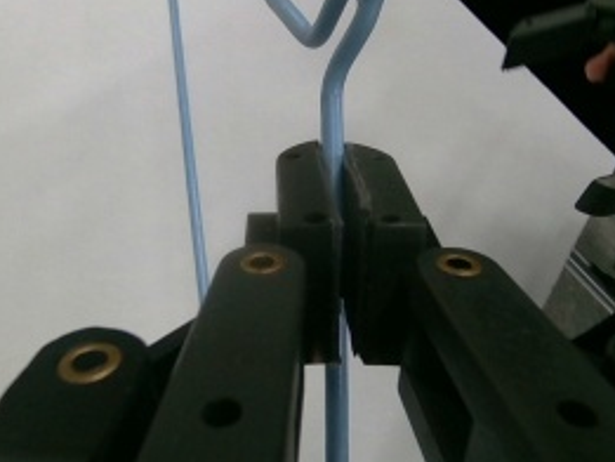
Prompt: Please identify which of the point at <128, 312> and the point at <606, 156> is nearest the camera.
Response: point at <128, 312>

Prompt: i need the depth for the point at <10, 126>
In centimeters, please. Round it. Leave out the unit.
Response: 28

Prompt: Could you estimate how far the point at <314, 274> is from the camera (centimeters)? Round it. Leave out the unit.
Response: 9

